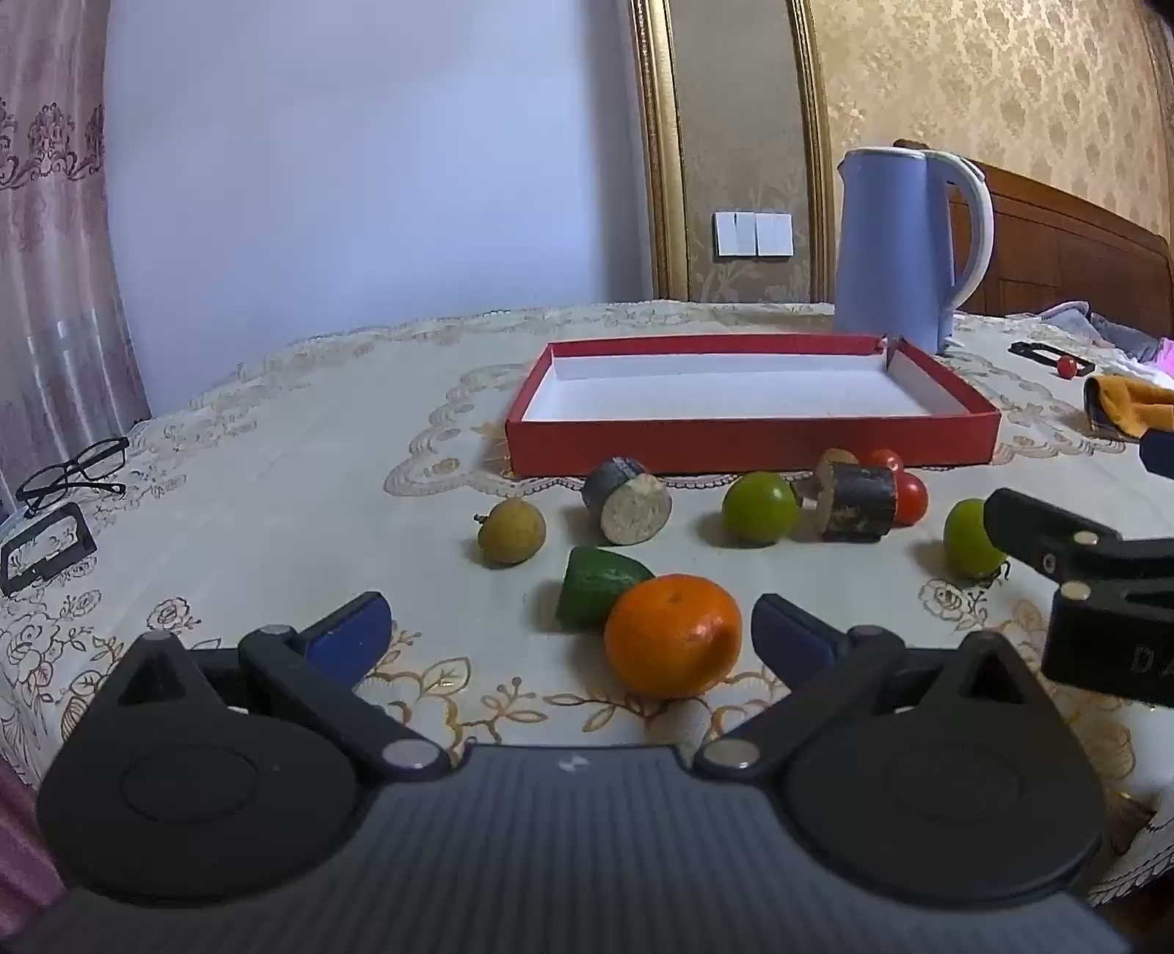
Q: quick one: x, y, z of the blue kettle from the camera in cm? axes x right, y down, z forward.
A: (35.0, -18.9, 48.8)
